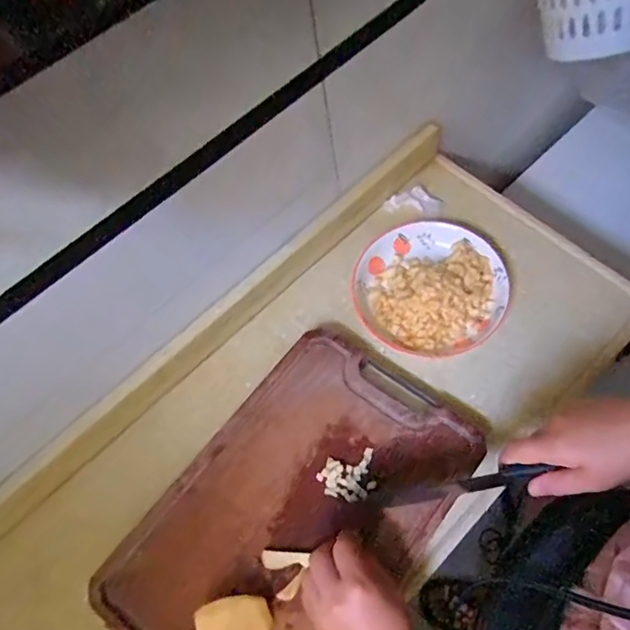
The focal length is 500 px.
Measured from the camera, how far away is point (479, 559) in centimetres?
44.3

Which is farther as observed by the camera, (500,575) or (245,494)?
(245,494)

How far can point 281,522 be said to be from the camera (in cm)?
49.5

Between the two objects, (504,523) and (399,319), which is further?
(399,319)

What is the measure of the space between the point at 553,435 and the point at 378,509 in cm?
19.0

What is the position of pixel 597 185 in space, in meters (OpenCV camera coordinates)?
(0.573, -0.259, 0.982)

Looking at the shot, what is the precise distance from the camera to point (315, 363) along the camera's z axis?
560 mm

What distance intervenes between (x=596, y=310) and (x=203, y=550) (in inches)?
20.54

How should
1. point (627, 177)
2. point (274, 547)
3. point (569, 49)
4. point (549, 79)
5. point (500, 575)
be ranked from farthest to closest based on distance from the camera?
1. point (627, 177)
2. point (549, 79)
3. point (569, 49)
4. point (274, 547)
5. point (500, 575)

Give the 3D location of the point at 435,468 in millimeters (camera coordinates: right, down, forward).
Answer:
(122, 157, 483)

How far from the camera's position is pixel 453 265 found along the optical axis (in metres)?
0.595

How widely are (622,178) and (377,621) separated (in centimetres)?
95.5

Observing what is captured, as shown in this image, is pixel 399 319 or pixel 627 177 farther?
pixel 627 177

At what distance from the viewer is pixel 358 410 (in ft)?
1.724

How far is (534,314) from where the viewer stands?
607 mm

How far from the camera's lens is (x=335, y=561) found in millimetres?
403

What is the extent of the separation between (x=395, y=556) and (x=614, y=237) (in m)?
0.963

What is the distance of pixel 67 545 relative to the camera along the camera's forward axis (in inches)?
21.70

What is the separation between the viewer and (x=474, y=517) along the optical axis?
0.465m

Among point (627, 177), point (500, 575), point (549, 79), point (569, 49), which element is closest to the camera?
point (500, 575)

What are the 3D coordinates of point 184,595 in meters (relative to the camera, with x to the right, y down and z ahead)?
(-0.122, 0.268, 0.470)

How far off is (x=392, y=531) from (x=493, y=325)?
0.252m

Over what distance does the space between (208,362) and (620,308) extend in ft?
1.627
